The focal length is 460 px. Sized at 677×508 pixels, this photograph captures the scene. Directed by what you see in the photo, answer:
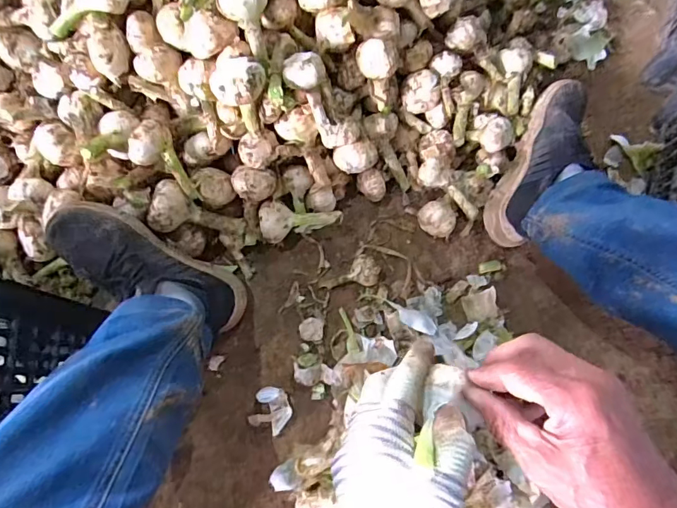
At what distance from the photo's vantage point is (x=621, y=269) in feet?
1.651

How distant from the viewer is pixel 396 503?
0.899ft

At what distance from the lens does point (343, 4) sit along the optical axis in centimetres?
55.0

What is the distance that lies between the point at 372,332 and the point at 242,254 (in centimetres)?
22.0

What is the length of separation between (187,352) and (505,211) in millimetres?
452

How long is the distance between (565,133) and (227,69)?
17.84 inches

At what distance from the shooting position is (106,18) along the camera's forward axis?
1.791 ft

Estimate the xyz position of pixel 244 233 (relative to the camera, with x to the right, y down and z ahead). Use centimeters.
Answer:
(-13.2, -2.9, 64.0)

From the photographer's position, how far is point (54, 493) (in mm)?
318

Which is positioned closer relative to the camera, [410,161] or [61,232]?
[61,232]

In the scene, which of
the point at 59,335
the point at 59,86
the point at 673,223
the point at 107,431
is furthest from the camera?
the point at 59,86

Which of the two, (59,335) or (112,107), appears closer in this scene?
(59,335)

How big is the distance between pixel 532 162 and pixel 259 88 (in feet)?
1.266

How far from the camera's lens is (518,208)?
2.067ft

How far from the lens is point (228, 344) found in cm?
63.6

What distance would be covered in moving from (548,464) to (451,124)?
524 millimetres

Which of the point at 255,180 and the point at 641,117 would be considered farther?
the point at 641,117

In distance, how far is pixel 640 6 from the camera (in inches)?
32.61

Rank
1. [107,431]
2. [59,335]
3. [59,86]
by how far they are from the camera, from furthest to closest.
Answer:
[59,86]
[59,335]
[107,431]

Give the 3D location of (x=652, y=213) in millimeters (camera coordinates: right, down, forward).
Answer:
(338, -43, 492)

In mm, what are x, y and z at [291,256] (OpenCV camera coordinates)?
(-70, 3, 679)

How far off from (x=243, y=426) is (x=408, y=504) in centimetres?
37.9

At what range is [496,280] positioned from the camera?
0.670m
